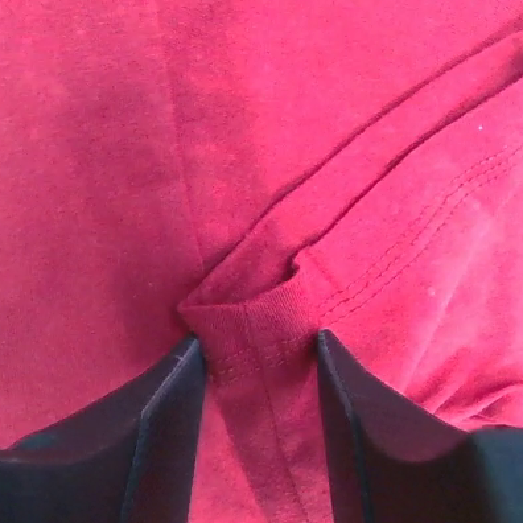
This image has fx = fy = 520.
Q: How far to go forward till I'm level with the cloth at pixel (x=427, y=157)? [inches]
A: 1.6 inches
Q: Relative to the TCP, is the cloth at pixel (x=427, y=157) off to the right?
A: yes
